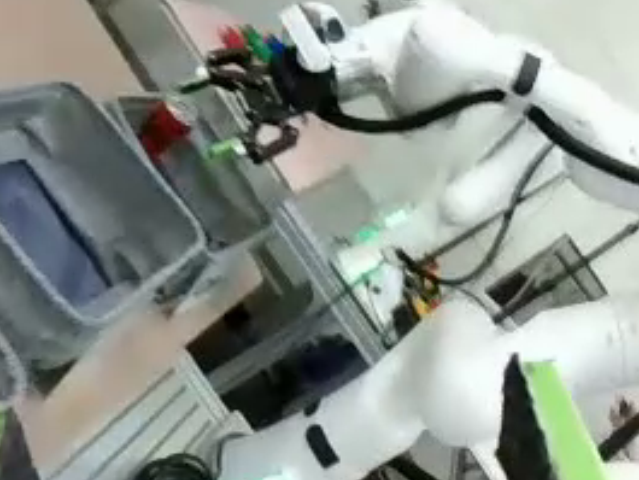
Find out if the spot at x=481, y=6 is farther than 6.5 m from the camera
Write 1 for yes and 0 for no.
0
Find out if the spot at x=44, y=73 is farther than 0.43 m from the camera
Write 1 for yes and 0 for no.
1
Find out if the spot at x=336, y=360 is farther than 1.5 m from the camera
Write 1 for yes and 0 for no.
1
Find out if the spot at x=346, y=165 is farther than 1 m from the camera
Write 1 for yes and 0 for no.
1
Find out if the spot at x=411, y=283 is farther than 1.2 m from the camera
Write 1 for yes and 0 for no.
1
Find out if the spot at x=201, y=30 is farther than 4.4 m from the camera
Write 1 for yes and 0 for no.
0
